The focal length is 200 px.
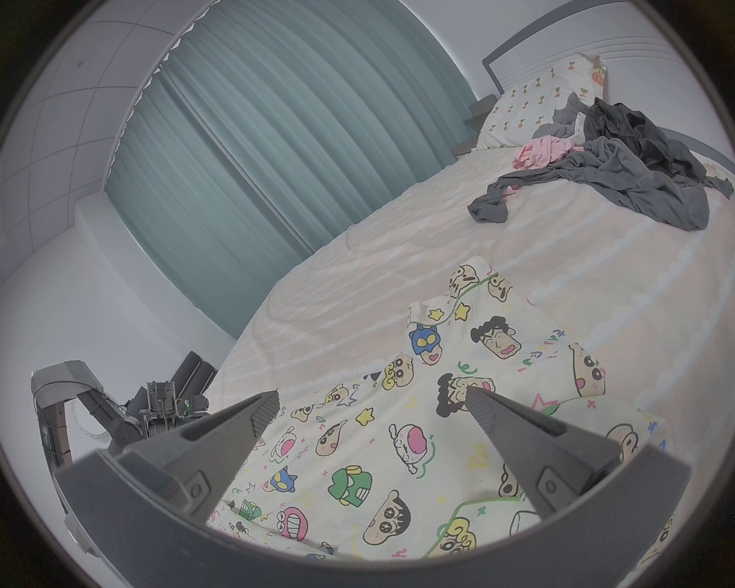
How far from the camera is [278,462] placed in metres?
0.22

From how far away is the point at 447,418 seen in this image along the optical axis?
157 millimetres

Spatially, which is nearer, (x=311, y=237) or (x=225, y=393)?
(x=225, y=393)

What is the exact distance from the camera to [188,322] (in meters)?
1.75

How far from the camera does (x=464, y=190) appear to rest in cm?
52.7

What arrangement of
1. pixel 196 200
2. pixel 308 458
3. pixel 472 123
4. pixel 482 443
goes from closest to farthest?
pixel 482 443 < pixel 308 458 < pixel 472 123 < pixel 196 200

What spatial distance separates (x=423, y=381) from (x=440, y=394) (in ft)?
0.09

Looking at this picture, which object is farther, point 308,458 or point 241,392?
point 241,392

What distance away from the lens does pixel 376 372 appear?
0.829 feet

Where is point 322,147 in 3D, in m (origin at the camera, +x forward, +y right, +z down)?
(1.147, -0.308, -1.006)

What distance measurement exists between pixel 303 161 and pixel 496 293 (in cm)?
148.0

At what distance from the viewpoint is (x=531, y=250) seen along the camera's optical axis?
231 mm

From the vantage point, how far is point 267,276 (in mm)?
1693

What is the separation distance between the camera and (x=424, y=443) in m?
0.15

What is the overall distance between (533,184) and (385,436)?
0.56m

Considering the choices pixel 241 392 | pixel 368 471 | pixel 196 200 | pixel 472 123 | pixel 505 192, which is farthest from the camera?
pixel 196 200

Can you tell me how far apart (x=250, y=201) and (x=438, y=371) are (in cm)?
171.2

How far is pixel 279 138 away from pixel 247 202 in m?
0.55

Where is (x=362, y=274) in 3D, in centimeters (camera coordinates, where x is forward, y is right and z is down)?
(53.7, -1.4, -5.6)

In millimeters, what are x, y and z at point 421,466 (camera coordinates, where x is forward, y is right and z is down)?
(138, 48, 151)

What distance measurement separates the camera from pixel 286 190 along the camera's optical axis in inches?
51.28

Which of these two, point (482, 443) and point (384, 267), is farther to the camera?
point (384, 267)
